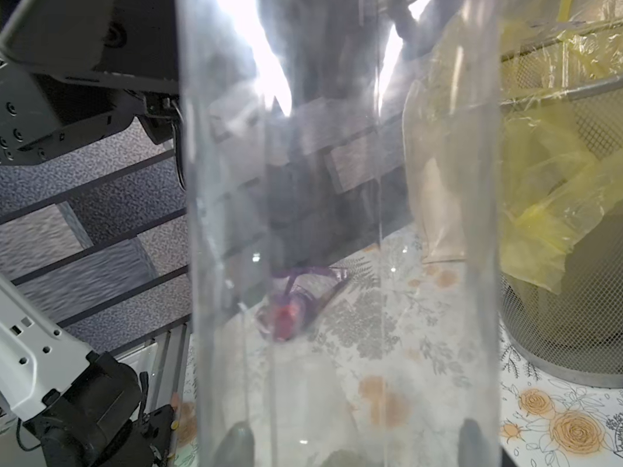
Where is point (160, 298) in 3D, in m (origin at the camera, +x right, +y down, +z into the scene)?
(-0.265, 0.107, 0.744)

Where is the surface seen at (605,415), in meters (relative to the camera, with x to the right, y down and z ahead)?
(0.262, 0.151, 0.327)

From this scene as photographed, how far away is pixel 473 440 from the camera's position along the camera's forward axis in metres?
0.06

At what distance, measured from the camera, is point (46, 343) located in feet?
1.29

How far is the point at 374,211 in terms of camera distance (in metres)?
0.06

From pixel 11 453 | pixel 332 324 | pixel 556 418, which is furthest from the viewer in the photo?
pixel 11 453

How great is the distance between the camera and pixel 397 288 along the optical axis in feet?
0.20

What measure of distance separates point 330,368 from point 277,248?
1.9cm

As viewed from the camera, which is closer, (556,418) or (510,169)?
(510,169)

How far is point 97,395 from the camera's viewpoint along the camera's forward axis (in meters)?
0.42

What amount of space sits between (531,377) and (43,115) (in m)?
0.45

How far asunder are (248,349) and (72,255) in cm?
73.4

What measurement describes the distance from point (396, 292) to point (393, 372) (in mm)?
12

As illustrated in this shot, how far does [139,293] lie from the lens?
0.73 m

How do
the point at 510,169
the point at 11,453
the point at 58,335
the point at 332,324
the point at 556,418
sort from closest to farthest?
the point at 332,324, the point at 510,169, the point at 556,418, the point at 58,335, the point at 11,453

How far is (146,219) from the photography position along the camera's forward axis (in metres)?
0.69

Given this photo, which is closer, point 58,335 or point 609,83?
point 609,83

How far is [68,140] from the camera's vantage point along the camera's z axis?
0.23m

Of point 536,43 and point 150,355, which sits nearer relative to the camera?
point 536,43

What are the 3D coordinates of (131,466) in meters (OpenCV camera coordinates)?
(-0.185, 0.227, 0.442)

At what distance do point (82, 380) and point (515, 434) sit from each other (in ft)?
1.37

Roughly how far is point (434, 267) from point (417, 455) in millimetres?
28

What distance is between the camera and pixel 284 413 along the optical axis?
6.2 cm
